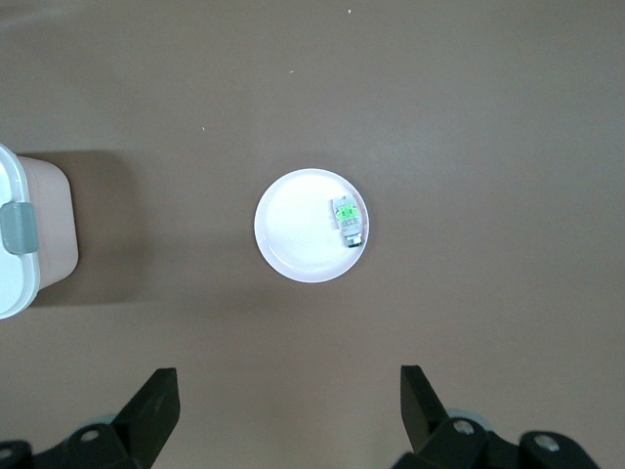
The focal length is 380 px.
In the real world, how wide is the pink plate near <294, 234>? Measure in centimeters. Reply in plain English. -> Width-wise, the pink plate near <294, 234> comes in at 18.4 cm.
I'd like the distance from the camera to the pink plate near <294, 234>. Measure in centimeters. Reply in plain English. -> From the lens, the pink plate near <294, 234> is about 62.0 cm away.
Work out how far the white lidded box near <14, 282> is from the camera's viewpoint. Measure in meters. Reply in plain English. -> From where the picture was taken, the white lidded box near <14, 282> is about 0.480 m away.
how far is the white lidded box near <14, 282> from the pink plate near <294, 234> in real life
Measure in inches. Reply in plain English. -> From the pink plate near <294, 234> to the white lidded box near <14, 282> it is 15.1 in.
